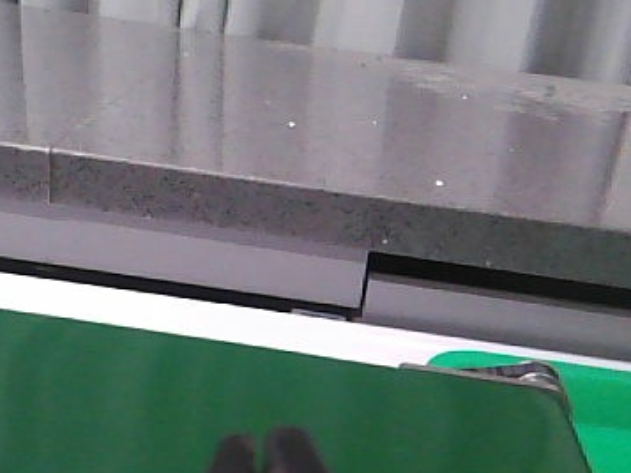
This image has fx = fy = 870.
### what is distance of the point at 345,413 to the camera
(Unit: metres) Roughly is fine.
0.37 metres

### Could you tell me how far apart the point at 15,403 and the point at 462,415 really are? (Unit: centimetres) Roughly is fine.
19 centimetres

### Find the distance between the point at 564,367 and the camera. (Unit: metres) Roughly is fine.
0.52 metres

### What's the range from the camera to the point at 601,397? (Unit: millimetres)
512 millimetres

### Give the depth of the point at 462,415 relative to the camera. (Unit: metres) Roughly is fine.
0.38 metres

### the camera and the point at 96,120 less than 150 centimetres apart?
yes

